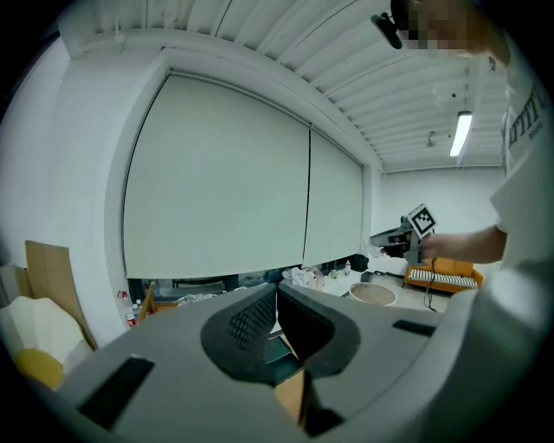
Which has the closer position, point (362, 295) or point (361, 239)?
point (362, 295)

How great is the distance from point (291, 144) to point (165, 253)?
5.378 ft

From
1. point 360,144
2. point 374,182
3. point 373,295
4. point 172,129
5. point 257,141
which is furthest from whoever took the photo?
point 374,182

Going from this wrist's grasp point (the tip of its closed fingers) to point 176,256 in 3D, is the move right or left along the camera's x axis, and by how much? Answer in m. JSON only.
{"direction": "left", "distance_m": 0.789}

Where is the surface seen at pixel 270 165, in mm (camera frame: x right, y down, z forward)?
(-75, -569, 1263)

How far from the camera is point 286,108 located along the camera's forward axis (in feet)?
4.333

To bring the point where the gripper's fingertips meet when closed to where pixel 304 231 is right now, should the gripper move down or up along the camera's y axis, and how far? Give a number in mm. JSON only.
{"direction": "down", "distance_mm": 71}

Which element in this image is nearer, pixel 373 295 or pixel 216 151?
pixel 216 151

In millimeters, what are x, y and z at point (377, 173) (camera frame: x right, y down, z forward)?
(2582, -1240, 2768)

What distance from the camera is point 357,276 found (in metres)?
2.217

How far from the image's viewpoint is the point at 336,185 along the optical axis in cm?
194.8

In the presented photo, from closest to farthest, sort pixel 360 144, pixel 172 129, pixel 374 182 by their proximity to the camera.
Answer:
pixel 172 129, pixel 360 144, pixel 374 182

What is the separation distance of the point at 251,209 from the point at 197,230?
0.492 metres

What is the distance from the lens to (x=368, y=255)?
98.88 inches

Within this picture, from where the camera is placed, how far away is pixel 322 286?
1.496 metres

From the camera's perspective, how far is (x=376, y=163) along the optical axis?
2.549 metres

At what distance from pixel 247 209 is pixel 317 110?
5.138 ft

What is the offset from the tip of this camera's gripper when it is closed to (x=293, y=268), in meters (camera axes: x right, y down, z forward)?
(0.173, 0.515, 1.388)

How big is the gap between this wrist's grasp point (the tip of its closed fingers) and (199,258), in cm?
107.1

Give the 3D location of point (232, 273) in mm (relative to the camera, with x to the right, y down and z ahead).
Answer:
(-410, 476, 1093)

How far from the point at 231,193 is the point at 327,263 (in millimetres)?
2010

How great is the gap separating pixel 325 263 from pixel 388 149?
2936 mm

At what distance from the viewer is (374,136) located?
6.359ft

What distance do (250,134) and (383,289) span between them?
2.553 meters

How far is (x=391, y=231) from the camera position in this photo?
304 millimetres

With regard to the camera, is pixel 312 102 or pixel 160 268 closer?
pixel 160 268

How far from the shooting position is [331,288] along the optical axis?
5.487 ft
